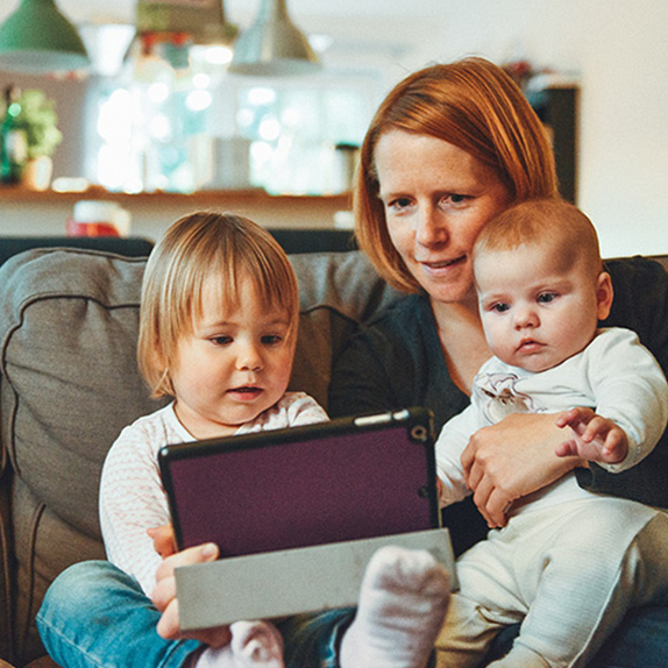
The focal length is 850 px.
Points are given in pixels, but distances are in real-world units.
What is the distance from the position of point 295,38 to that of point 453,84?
3.01 meters

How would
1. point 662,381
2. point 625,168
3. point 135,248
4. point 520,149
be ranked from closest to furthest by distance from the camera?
point 662,381, point 520,149, point 135,248, point 625,168

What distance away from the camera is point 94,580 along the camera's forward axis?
1.10 m

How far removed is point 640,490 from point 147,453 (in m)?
0.67

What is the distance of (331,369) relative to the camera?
4.82 feet

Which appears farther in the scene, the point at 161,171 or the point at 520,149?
the point at 161,171

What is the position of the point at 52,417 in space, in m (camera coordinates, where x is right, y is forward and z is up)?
(-0.45, 1.35, -0.13)

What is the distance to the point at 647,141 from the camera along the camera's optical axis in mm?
3852

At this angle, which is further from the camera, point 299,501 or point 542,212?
point 542,212

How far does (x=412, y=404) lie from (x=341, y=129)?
6.37m

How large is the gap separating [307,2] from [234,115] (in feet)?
3.70

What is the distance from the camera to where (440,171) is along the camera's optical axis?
133 centimetres

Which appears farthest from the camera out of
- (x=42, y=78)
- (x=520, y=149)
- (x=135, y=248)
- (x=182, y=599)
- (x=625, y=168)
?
(x=42, y=78)

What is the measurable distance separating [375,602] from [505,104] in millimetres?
906

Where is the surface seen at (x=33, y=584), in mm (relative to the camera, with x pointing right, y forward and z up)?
(-479, 1353, -399)

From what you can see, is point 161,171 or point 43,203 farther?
point 161,171

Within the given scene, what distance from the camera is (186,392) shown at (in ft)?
3.99

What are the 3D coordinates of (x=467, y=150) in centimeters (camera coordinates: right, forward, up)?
(21, 133, 29)

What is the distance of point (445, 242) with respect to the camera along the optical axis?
1342 millimetres

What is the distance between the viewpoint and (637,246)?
395cm

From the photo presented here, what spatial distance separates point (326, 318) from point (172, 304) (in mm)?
354

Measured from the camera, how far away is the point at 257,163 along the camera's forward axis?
7.03 meters

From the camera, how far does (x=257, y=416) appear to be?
1259 millimetres
